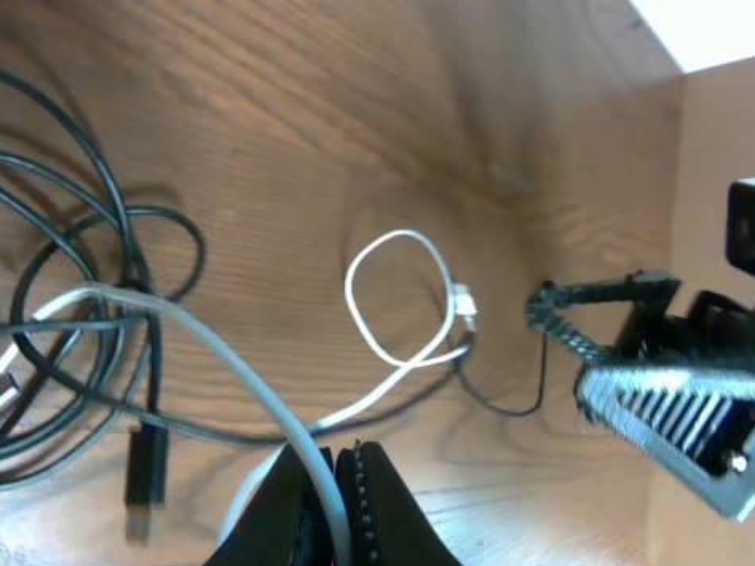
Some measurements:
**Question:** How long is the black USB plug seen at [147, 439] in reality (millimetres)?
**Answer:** It's about 64 millimetres long.

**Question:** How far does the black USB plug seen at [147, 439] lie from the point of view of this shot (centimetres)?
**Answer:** Close to 27.4 centimetres.

